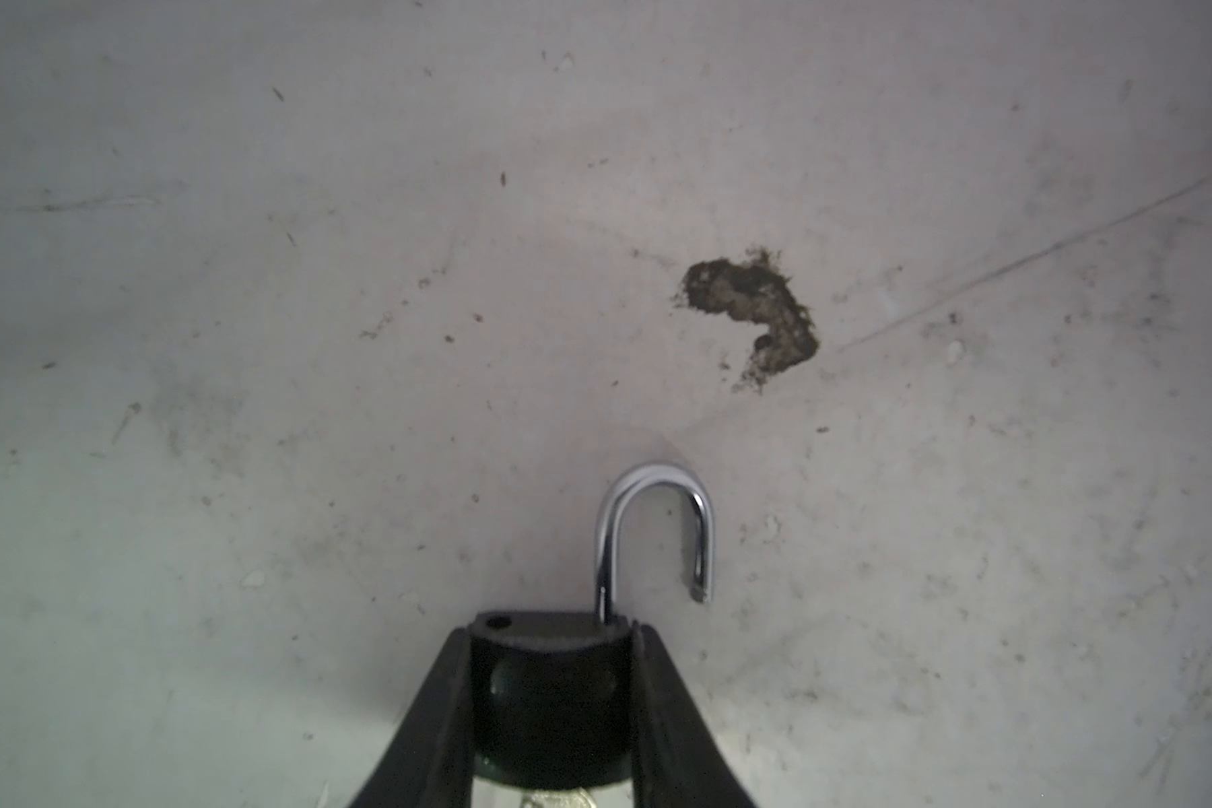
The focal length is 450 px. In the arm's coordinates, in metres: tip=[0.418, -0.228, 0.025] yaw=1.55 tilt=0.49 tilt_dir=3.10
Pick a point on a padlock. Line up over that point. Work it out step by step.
Padlock: at (550, 698)
Going straight down, the gripper lands at: (550, 660)
Gap right in the image ≈ 0.000 m
Gap up in the image ≈ -0.002 m
Image right, in the arm's axes = (cos(yaw), sin(yaw)) = (cos(1.55), sin(1.55)) = (0.021, 1.000)
Image up, in the arm's axes = (-sin(yaw), cos(yaw)) = (-1.000, 0.021)
Move = gap right × image right + gap up × image up = 0.000 × (0.021, 1.000) + (-0.002) × (-1.000, 0.021) = (0.002, 0.000) m
Target = tip + move = (0.418, -0.228) + (0.002, 0.000) = (0.420, -0.228) m
Length of the move = √(0.002² + 0.000²) = 0.002 m
Lined up before the move (within 0.02 m)? 0.002 < 0.02, so yes
